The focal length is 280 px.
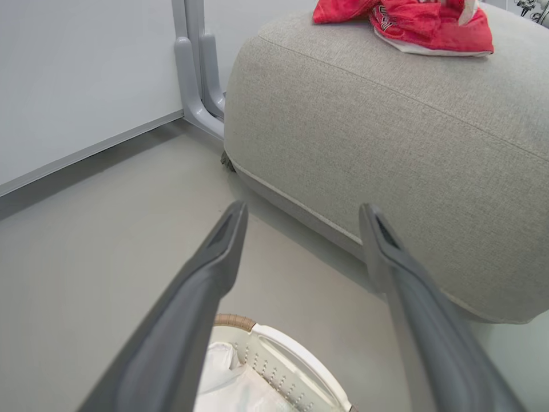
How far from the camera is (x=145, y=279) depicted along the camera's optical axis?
0.463m

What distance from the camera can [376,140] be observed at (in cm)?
31.5

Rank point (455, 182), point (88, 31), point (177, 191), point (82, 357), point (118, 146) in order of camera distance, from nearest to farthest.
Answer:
1. point (455, 182)
2. point (82, 357)
3. point (88, 31)
4. point (177, 191)
5. point (118, 146)

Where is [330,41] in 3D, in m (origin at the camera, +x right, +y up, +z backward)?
(0.072, 0.213, -0.347)

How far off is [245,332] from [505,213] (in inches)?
11.79

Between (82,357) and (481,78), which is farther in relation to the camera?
(82,357)

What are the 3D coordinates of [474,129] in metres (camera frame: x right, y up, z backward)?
(0.210, 0.080, -0.272)

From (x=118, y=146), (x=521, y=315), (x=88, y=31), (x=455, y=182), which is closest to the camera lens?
(x=455, y=182)

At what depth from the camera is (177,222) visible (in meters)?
0.544

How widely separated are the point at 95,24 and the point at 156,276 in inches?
16.48

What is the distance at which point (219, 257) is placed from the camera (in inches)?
3.05

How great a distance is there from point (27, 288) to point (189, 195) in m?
0.293

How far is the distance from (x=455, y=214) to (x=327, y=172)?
0.163m

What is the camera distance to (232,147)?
1.590 feet

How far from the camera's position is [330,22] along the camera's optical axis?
0.369m

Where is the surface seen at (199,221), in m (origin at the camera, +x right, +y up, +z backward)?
(-0.143, -0.029, -0.553)

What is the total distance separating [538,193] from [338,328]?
323mm

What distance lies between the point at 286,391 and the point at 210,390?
0.088 metres

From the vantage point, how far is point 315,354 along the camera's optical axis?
41.3 cm

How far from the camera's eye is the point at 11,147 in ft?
1.473

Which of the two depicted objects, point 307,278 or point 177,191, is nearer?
point 307,278

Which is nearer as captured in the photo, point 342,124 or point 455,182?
point 455,182

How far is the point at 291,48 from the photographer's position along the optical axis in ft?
1.172
